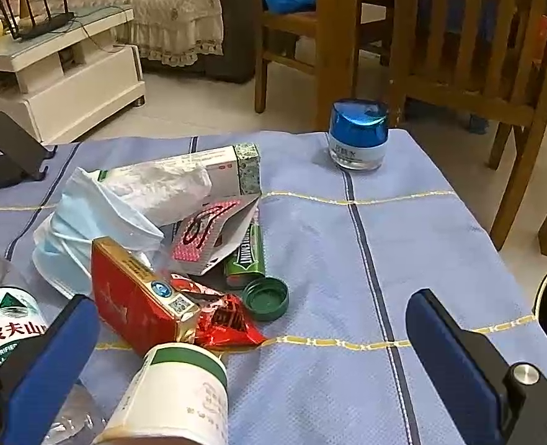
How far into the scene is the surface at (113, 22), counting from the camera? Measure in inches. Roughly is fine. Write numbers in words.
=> Fifty inches
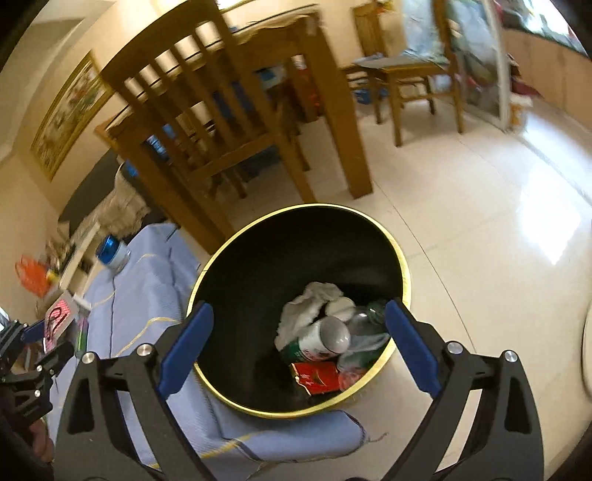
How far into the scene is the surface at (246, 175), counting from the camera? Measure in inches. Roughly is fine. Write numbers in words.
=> Fifty-six inches
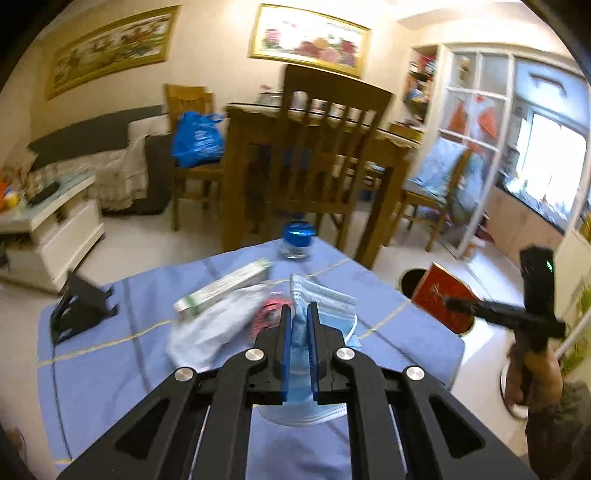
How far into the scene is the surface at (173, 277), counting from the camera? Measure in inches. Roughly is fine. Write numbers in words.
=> Fourteen inches
